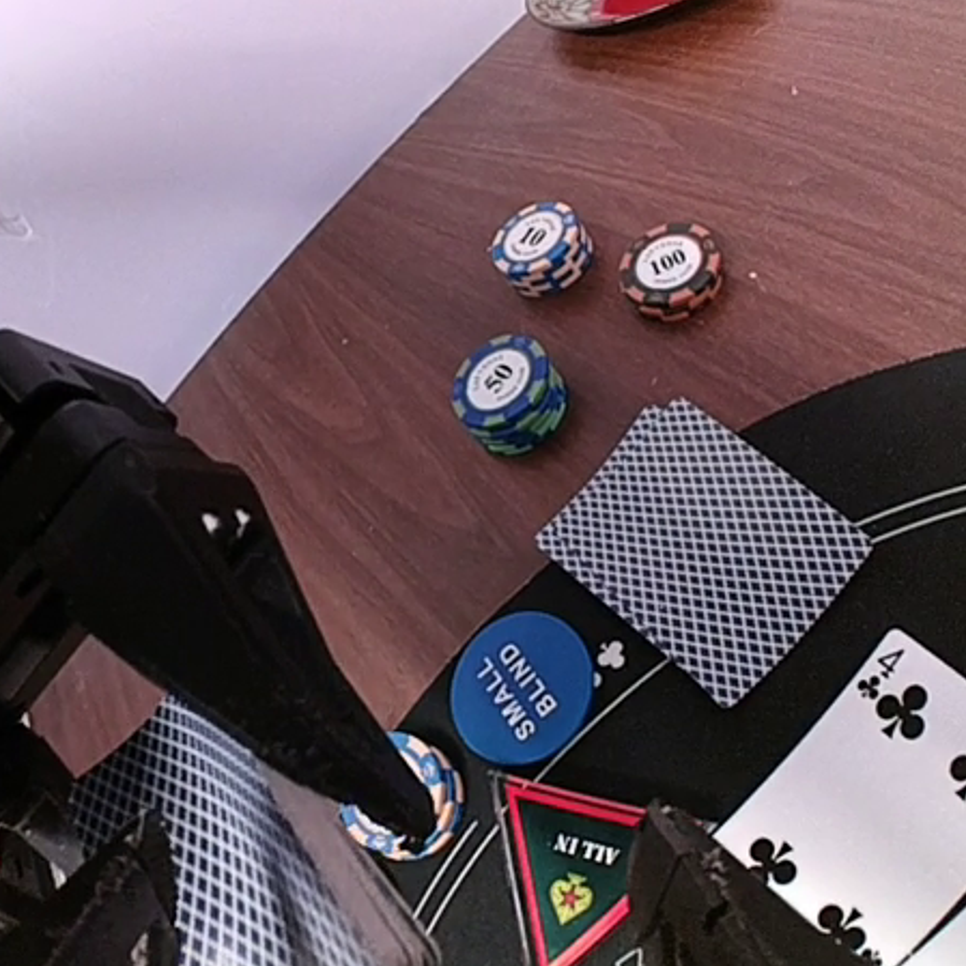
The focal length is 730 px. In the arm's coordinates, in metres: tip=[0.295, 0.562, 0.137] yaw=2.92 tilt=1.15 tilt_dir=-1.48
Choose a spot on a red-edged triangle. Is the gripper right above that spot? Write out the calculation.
Red-edged triangle: at (569, 840)
Going straight down, the gripper lands at: (407, 858)
Offset right in the image ≈ -0.022 m (measured parallel to the ground, though from here the point appears right of the landing spot)
Offset up in the image ≈ 0.014 m
Image right, in the arm's axes = (cos(yaw), sin(yaw)) = (cos(2.92), sin(2.92)) = (-0.976, 0.220)
Image up, in the arm's axes = (-sin(yaw), cos(yaw)) = (-0.220, -0.976)
Move = offset right × image right + offset up × image up = -0.022 × (-0.976, 0.220) + 0.014 × (-0.220, -0.976) = (0.018, -0.019) m
Goal = tip + move = (0.295, 0.562) + (0.018, -0.019) = (0.313, 0.543) m
Distance to move = √(0.018² + (-0.019)²) = 0.026 m
Lined up (within 0.02 m)? 0.026 ≥ 0.02, so no
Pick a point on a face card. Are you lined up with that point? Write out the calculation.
Face card: at (898, 797)
Going straight down, the gripper lands at: (407, 858)
Offset right in the image ≈ 0.070 m
Offset up in the image ≈ 0.005 m
Image right, in the arm's axes = (cos(yaw), sin(yaw)) = (cos(2.92), sin(2.92)) = (-0.976, 0.220)
Image up, in the arm's axes = (-sin(yaw), cos(yaw)) = (-0.220, -0.976)
Move = offset right × image right + offset up × image up = 0.070 × (-0.976, 0.220) + 0.005 × (-0.220, -0.976) = (-0.069, 0.011) m
Goal = tip + move = (0.295, 0.562) + (-0.069, 0.011) = (0.226, 0.573) m
Distance to move = √((-0.069)² + 0.011²) = 0.070 m
Lined up (within 0.02 m)? 0.070 ≥ 0.02, so no
